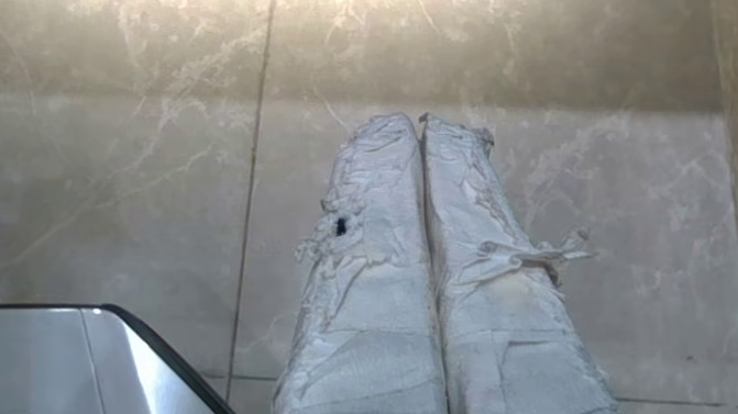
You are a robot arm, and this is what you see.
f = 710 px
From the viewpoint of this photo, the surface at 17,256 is 78.6 centimetres away.
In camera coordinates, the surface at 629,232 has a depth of 77.9 centimetres.
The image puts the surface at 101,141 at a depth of 82.5 centimetres.
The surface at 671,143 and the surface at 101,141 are 66.3 centimetres apart.
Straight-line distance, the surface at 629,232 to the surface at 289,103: 41.2 centimetres.
